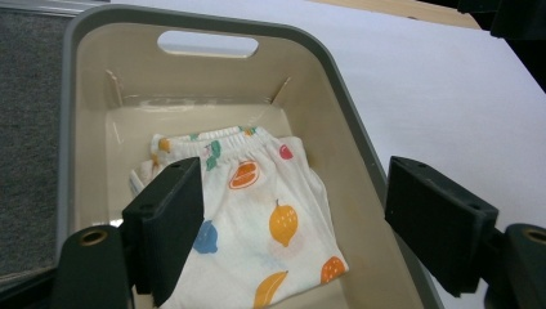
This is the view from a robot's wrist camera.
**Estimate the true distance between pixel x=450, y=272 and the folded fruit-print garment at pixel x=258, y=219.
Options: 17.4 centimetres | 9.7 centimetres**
17.4 centimetres

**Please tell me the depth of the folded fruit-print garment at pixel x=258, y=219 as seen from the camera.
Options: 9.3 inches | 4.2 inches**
9.3 inches

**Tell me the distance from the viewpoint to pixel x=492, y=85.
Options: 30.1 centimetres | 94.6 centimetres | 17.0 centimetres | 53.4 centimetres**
53.4 centimetres

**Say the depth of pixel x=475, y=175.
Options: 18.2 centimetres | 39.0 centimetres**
39.0 centimetres

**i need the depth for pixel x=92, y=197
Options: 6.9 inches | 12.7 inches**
6.9 inches

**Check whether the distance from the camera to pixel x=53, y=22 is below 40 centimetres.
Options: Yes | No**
No

